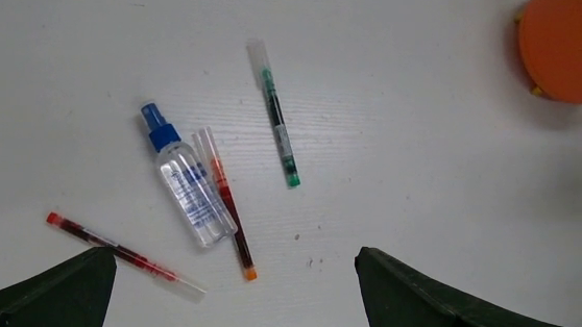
- gripper has to go right for the bottle located at [202, 207]? Write 1 for yes and 0 for no.
- 0
- Horizontal alignment with the pen located at [256, 46] requires moving which way, left or right?
- right
- Forward distance along the tool axis, fingertips to the blue spray cap located at [163, 134]?
- 6.9 inches
- Robot, how far forward along the tool axis is the bottle located at [202, 207] from your fingertips?
- 5.2 inches
- how far sideways is the blue spray cap located at [163, 134] from the tool tip
- left by 2.6 inches
- Measured only along the gripper's pointing direction, how far away from the fingertips is the pen located at [256, 46]?
- 11.1 inches
